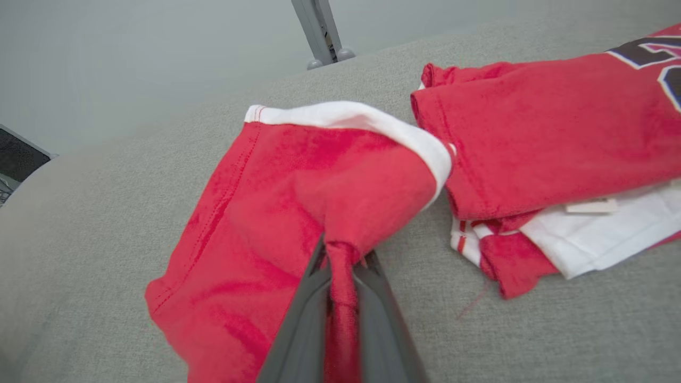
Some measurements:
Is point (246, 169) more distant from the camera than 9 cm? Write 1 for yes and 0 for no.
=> 1
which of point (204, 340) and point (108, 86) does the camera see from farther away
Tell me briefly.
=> Point (108, 86), I'd say.
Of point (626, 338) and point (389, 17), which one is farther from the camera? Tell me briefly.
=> Point (389, 17).
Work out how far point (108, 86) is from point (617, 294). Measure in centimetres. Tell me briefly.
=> Roughly 96.4 cm in a straight line.
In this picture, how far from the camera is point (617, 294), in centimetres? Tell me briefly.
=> I'd estimate 12.5 cm.
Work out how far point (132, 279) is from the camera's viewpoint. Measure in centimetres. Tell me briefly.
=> Estimated at 21.8 cm.
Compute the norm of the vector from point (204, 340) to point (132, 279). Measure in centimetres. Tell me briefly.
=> Best guess: 12.2 cm.
